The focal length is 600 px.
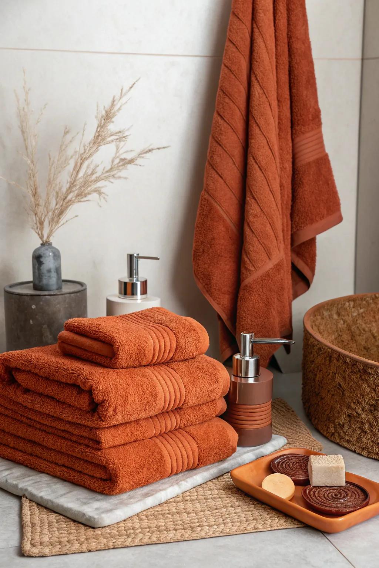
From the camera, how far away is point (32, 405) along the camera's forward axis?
2.44 ft

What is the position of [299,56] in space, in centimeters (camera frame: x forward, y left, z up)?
(106, -20, 40)

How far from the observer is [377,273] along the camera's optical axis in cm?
125

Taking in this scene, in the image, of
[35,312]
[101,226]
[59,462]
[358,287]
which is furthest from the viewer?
[358,287]

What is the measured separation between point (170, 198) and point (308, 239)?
0.90ft

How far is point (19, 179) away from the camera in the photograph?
1025 mm

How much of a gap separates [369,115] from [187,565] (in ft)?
3.09

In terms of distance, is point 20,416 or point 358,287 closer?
point 20,416

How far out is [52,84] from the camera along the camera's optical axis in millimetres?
1019

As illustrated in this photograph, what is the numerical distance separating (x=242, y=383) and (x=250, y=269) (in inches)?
10.2

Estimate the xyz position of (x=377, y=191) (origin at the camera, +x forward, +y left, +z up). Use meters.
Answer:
(1.22, -0.38, 0.19)

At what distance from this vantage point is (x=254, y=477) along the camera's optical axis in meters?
0.76

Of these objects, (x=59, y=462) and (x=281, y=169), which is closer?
(x=59, y=462)

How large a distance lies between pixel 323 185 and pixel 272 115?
163mm

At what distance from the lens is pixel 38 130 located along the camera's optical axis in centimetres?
102

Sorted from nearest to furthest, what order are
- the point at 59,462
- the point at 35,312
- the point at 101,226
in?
the point at 59,462 < the point at 35,312 < the point at 101,226

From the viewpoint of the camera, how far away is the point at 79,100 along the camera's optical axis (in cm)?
104

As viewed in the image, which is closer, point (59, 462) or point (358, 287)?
point (59, 462)

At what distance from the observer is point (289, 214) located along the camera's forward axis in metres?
1.10

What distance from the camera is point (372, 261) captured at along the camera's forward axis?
49.3 inches

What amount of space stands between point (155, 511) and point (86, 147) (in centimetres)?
61

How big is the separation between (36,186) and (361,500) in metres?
0.66

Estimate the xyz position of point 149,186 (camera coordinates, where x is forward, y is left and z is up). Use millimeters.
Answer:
(1108, 74, 181)
